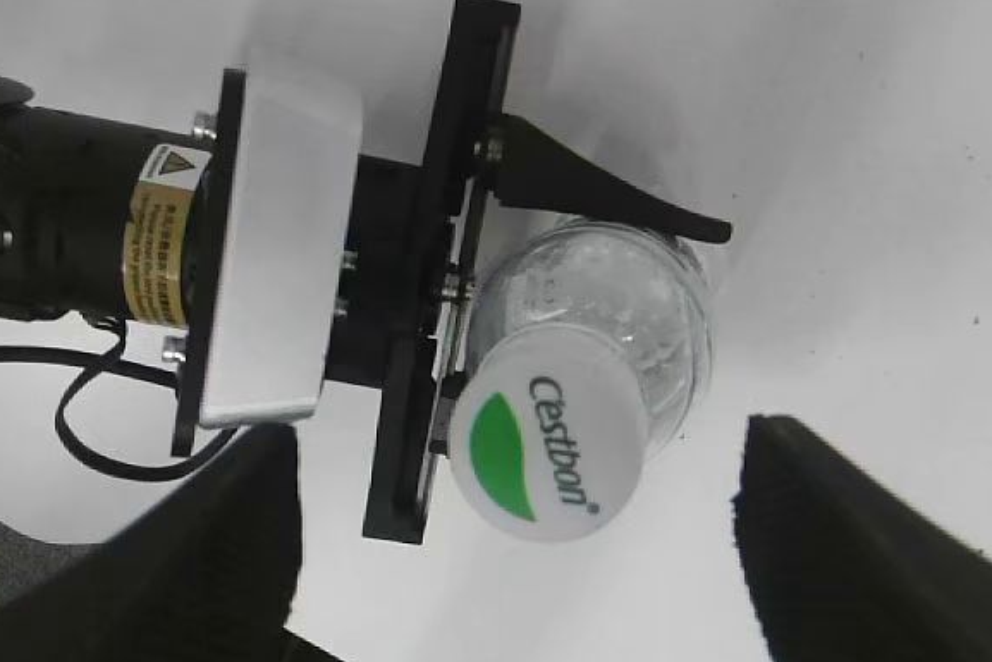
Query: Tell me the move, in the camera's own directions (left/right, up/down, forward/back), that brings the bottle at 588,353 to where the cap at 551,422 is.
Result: Left: 0.6 cm, down: 1.0 cm, back: 0.4 cm.
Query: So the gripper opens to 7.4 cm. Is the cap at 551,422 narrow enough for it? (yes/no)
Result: Yes.
